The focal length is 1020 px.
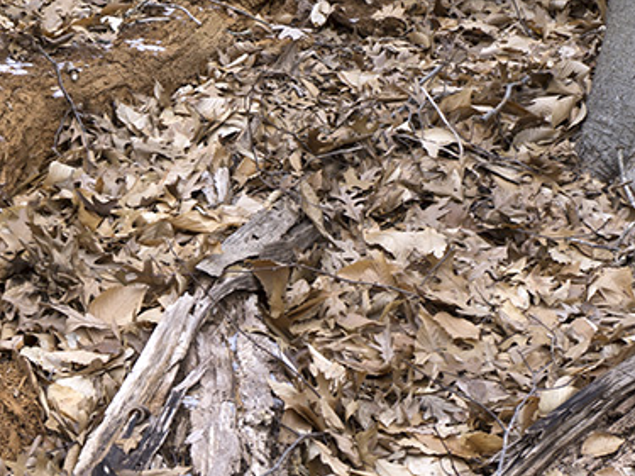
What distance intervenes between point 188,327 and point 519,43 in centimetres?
228

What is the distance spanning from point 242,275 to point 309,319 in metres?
0.25

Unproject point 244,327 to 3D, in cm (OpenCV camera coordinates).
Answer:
(-21, 26, 294)

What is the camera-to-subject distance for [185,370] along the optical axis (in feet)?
8.96

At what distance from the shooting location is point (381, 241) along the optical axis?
3.39 meters

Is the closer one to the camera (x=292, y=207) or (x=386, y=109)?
(x=292, y=207)

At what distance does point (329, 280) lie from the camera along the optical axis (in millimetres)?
3220

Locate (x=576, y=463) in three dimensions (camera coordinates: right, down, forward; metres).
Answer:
(0.65, 0.57, 2.78)

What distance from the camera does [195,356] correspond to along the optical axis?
9.13 feet

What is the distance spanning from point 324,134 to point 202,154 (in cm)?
47

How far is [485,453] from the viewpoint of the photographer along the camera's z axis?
277cm

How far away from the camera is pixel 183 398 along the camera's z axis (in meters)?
2.65

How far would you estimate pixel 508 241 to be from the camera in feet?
11.6

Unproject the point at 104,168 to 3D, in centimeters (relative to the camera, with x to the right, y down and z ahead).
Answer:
(-77, -25, 360)

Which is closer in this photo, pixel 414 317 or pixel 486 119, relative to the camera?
pixel 414 317

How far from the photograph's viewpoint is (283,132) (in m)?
3.78

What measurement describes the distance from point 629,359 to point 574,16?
7.08 ft

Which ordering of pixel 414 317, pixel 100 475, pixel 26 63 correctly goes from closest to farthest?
1. pixel 100 475
2. pixel 414 317
3. pixel 26 63

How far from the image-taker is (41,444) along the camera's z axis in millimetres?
2705

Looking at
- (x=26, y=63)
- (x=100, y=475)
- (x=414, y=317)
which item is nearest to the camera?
(x=100, y=475)

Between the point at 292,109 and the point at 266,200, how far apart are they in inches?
23.4

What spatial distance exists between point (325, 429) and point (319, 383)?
156 millimetres
